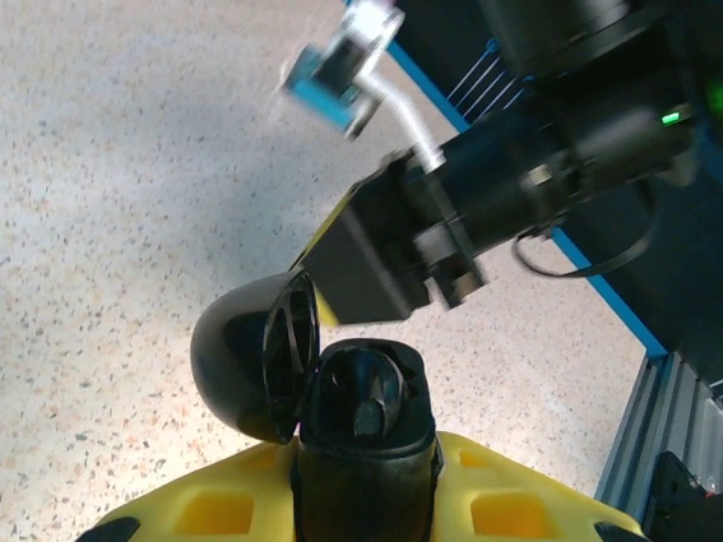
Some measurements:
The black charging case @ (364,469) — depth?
6.4 cm
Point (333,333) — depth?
35.0 cm
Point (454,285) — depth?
21.8 cm
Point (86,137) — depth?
33.0 cm
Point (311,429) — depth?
6.8 cm
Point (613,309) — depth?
66.4 cm
